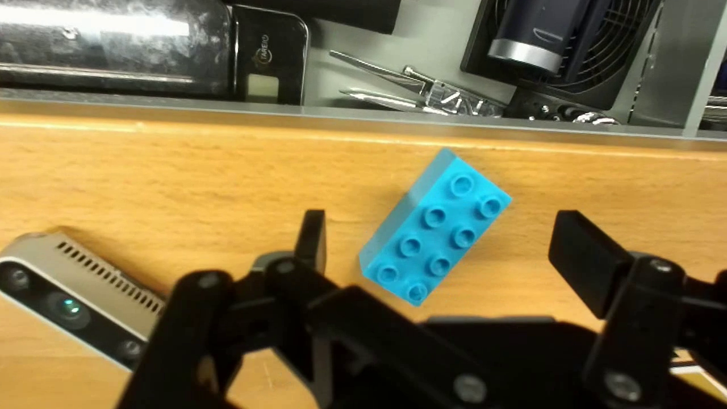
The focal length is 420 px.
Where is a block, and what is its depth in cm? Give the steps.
Pixel: (437, 233)
Opposite edges: (384, 289), (478, 172)
Apparent size = √((478 - 384)² + (289 - 172)²) = 150 px
Actual size ≈ 6.9 cm
Depth = focal length · actual size / apparent size = 420 · 6.9 / 150 = 19.3 cm
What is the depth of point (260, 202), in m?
0.19
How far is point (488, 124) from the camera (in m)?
0.22
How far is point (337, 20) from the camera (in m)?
0.28
